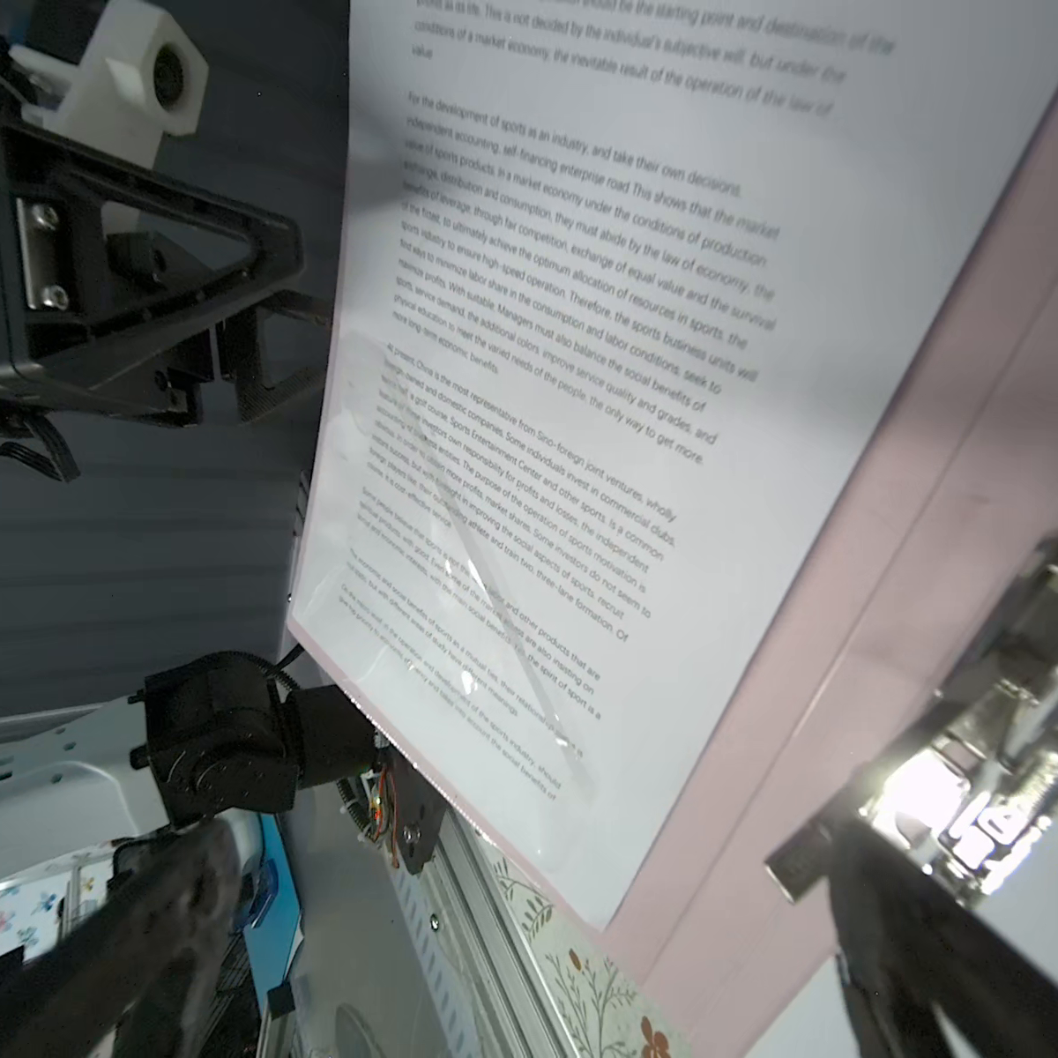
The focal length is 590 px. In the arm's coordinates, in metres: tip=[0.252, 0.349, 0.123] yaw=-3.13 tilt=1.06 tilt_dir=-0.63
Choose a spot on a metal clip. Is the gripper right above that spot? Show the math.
Metal clip: at (1003, 733)
Spot straight below the gripper: (874, 733)
Gap right in the image ≈ 0.029 m
Gap up in the image ≈ 0.007 m
Image right, in the arm's axes = (cos(yaw), sin(yaw)) = (cos(-3.13), sin(-3.13)) = (-1.000, -0.012)
Image up, in the arm's axes = (-sin(yaw), cos(yaw)) = (0.012, -1.000)
Move = gap right * image right + gap up * image up = 0.029 * (-1.000, -0.012) + 0.007 * (0.012, -1.000) = (-0.029, -0.007) m
Goal = tip + move = (0.252, 0.349) + (-0.029, -0.007) = (0.223, 0.342) m
Distance to move = sqrt((-0.029)^2 + (-0.007)^2) = 0.030 m
Lined up (within 0.02 m)? 0.030 >= 0.02, so no
